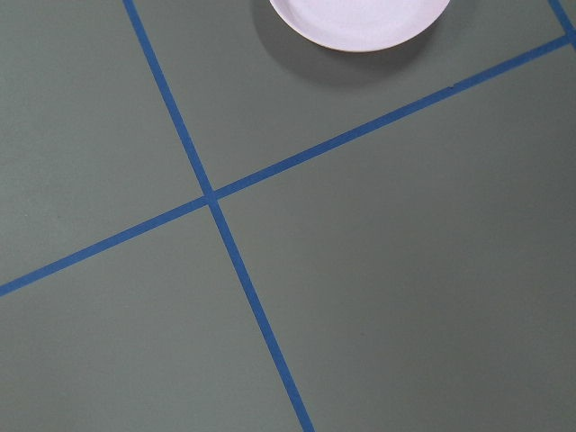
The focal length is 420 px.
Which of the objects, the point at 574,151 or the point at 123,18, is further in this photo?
the point at 123,18

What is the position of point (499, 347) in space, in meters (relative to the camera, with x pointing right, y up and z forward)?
(0.204, -0.126, 0.403)

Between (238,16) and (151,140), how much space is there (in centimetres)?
16.1

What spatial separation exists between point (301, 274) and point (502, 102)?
0.27 meters

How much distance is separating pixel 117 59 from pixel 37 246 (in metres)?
0.21

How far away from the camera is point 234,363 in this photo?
0.41m

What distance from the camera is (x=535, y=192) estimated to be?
41.4 cm

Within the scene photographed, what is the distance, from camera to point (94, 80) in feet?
1.46

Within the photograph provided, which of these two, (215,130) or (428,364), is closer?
(428,364)

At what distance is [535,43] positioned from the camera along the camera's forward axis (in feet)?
1.40

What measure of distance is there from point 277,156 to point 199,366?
0.740ft

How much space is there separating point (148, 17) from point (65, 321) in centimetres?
33.2

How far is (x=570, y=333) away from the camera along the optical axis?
15.79 inches

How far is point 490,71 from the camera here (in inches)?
16.81

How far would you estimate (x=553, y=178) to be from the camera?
414 millimetres

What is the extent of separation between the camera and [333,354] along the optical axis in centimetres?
41.0

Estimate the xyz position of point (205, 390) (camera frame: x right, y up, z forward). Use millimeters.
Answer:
(-81, -170, 412)

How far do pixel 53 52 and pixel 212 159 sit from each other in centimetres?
21.4

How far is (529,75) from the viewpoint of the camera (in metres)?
0.42

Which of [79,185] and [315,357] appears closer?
[315,357]

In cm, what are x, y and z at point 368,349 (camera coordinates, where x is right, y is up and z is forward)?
(7.9, -12.9, 40.9)
